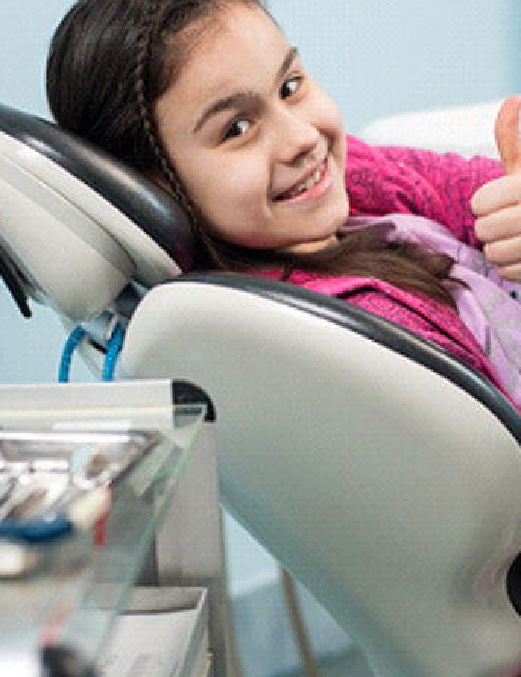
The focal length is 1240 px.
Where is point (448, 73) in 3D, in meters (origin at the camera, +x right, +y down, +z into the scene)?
(0.35, -0.49, 2.28)

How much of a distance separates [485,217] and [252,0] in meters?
0.28

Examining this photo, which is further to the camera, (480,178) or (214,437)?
(480,178)

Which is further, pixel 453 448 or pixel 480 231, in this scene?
pixel 480 231

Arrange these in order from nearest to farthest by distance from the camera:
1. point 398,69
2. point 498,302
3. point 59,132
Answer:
1. point 59,132
2. point 498,302
3. point 398,69

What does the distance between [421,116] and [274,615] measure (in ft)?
2.86

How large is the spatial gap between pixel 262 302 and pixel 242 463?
15 centimetres

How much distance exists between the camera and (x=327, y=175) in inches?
42.5

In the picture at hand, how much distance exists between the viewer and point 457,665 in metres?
0.95

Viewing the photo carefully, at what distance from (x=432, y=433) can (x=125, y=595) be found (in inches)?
12.5

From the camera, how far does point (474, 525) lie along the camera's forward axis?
85 centimetres

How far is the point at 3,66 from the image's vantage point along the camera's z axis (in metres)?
1.58

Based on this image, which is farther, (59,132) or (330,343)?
(59,132)

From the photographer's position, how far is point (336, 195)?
42.6 inches

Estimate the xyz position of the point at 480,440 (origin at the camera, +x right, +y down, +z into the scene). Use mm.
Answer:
(143, 67, 812)

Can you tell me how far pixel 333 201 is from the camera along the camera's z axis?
108 cm

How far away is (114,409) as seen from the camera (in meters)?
0.80

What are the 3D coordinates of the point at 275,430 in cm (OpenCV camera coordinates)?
(1, 6, 85)

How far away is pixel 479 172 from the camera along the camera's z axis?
127 cm

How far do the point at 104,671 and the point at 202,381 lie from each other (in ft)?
0.68

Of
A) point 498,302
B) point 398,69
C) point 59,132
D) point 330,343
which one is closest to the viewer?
point 330,343

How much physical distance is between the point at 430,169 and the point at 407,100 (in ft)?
3.11

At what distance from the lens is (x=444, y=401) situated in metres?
0.80
